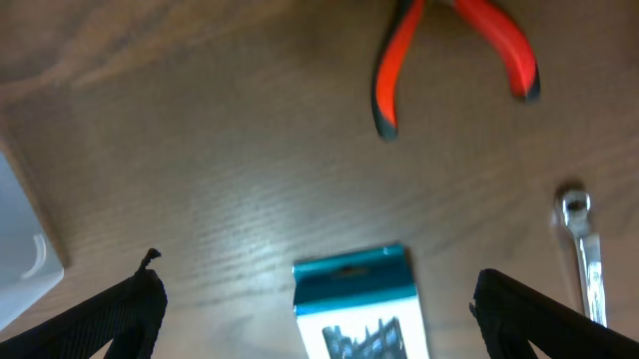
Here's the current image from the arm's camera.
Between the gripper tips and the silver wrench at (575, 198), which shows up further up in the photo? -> the silver wrench at (575, 198)
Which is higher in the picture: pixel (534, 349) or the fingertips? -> the fingertips
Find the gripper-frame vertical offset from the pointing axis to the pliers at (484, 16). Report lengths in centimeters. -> 7.8 up
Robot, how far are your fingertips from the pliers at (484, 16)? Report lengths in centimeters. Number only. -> 15.2
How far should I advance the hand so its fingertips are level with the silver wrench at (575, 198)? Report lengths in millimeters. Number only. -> 92
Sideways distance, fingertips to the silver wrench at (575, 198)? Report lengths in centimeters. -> 14.8 to the right
